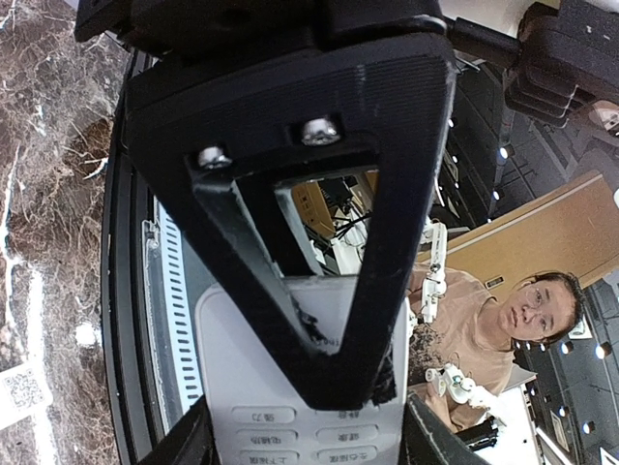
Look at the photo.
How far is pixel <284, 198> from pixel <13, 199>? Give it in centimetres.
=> roughly 27.9cm
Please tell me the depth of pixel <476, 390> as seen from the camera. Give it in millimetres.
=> roughly 756mm
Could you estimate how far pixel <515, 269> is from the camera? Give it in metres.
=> roughly 1.996m
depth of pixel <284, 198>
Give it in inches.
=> roughly 4.3in
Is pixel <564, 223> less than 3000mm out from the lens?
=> yes
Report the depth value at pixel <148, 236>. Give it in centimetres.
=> roughly 37.4cm
